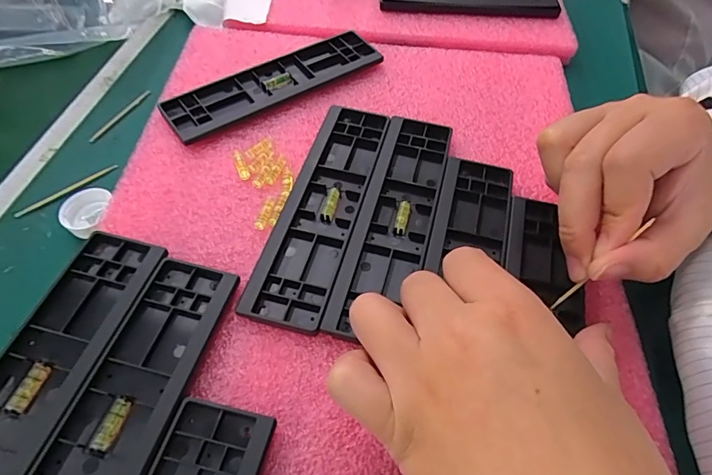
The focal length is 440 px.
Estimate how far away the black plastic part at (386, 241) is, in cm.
25.8
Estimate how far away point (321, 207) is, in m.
0.256
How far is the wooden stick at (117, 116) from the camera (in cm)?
32.1
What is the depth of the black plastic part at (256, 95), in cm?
31.7
